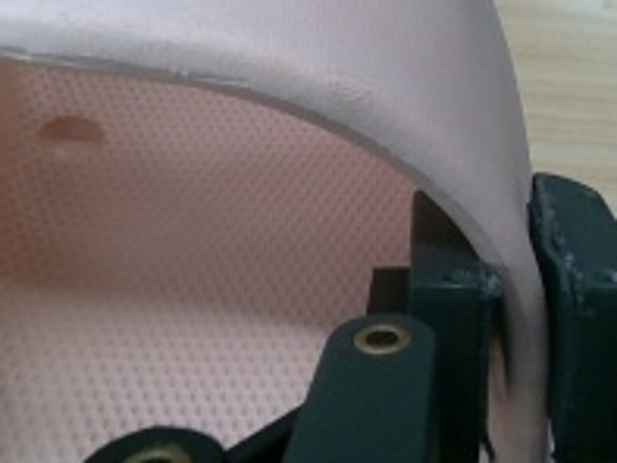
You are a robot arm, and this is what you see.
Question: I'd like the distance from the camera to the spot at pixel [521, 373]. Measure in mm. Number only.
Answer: 82

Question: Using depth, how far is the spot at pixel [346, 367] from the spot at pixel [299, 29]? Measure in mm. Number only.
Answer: 36

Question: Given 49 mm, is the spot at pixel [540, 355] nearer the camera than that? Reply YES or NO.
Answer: NO.

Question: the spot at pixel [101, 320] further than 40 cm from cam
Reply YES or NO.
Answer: NO.

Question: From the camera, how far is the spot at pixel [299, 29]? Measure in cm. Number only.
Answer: 7.5

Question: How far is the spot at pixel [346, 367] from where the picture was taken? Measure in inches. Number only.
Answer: 2.7

